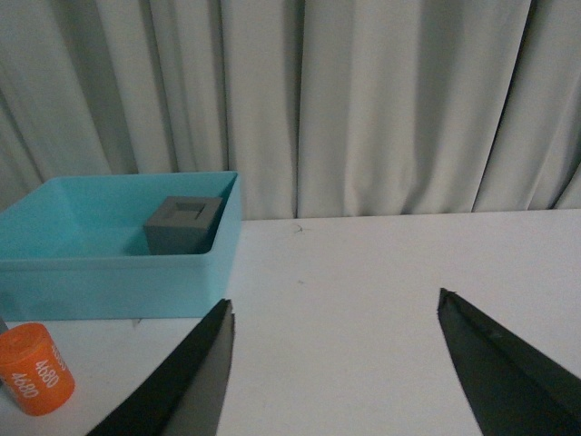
Q: The gripper needs to line up with the orange cylinder; what side-to-side move does that take, in centimeters?
A: left by 23.9
Q: In the direction the gripper is pointing, how far off is the orange cylinder, in centimeters? Just the number.
A: 13.6
Q: Using the camera on the wrist, should the hand be nudged up or down to point right at the orange cylinder?
A: down
